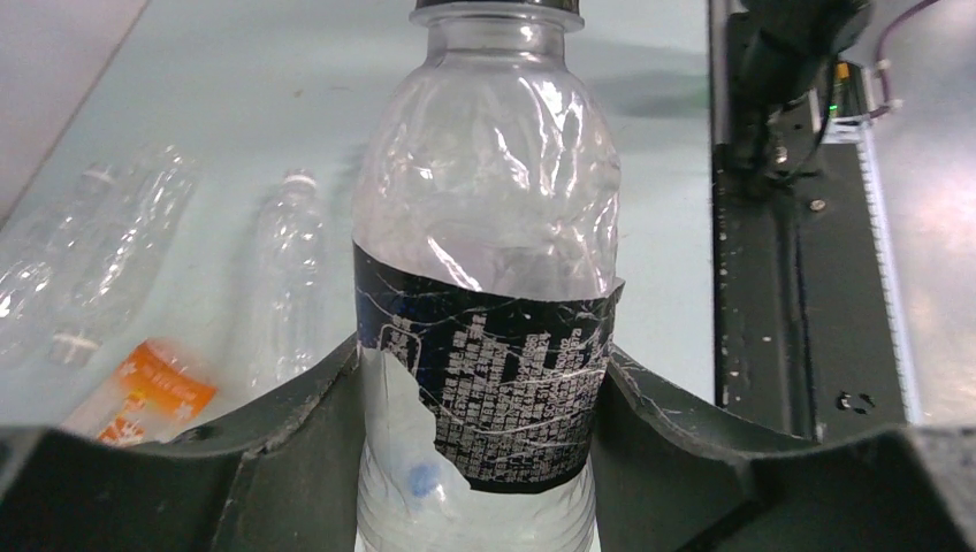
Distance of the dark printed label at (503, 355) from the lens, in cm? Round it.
About 9 cm
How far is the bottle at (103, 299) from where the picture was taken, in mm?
About 419 mm
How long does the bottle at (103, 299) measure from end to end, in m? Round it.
About 0.22 m
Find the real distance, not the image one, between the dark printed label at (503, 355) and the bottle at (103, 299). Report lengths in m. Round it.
About 0.47 m
